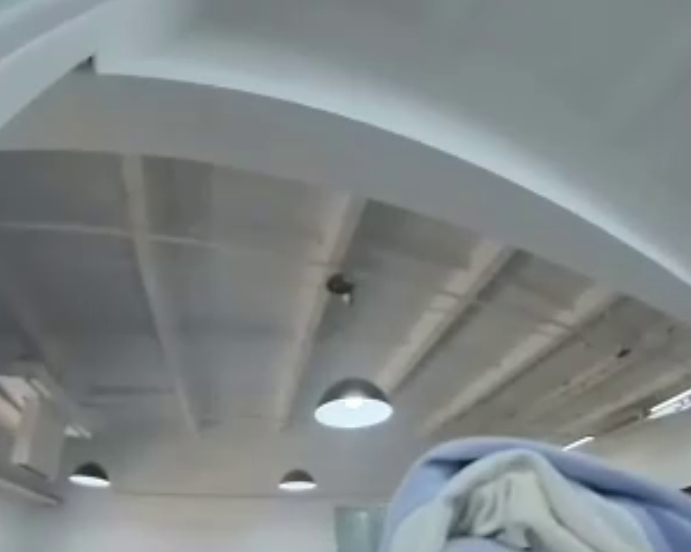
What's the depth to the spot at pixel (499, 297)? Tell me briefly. It's 3.74m away.
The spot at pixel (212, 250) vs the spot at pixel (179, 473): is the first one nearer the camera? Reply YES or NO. YES
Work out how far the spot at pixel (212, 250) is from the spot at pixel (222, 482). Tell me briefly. About 3.84m.
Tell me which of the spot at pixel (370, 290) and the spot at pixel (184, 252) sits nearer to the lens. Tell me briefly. The spot at pixel (184, 252) is nearer the lens.
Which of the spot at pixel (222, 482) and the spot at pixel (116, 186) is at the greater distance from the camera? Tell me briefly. It would be the spot at pixel (222, 482).
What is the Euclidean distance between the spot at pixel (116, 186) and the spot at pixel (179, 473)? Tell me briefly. Around 4.36m, point to point.
